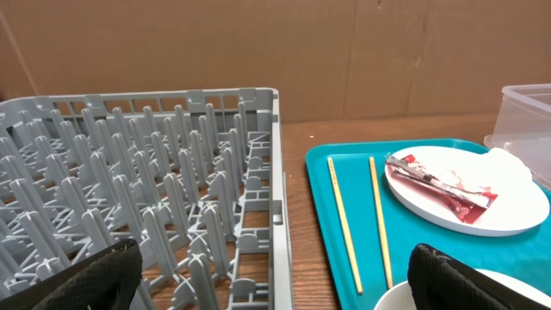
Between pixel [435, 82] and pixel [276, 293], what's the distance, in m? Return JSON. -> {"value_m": 0.610}
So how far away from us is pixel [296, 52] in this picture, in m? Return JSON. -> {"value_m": 0.553}
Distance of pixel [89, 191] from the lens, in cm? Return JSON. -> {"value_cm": 36.8}
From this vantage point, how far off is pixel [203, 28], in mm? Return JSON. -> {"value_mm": 523}
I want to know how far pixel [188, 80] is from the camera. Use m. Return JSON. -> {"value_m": 0.571}
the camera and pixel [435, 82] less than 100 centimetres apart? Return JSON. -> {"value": true}
